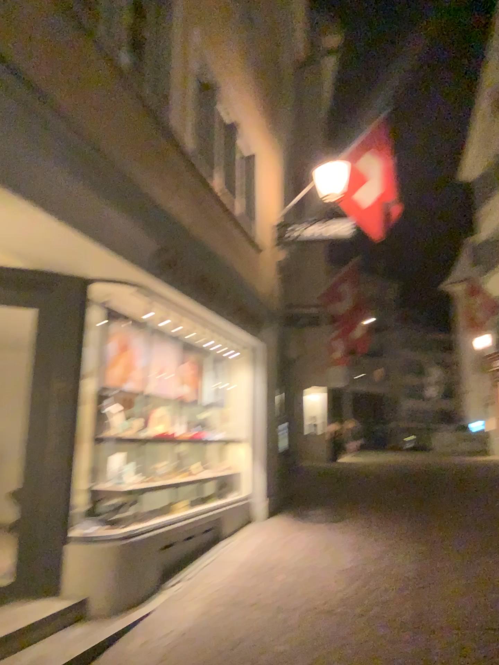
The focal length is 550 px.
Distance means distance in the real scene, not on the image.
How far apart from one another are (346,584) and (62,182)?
3.83 m

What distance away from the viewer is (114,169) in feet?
13.7

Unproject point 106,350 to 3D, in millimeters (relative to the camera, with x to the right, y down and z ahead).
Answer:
(-1245, 223, 4867)

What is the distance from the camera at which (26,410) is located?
4.06 meters

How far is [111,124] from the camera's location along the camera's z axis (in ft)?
13.6

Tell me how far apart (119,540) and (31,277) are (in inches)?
83.2

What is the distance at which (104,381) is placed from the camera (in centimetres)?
480

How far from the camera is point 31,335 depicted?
13.6 ft

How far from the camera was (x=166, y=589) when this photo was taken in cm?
454

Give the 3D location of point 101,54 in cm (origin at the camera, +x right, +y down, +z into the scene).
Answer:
(-113, -207, 425)

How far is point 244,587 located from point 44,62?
13.5ft

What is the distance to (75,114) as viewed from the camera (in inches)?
144

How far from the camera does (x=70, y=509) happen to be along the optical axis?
405 cm

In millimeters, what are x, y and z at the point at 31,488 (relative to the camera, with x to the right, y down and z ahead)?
(-1551, 1165, 3959)

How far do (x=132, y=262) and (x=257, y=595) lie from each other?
2806 millimetres

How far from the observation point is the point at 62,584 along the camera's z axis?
12.7 feet
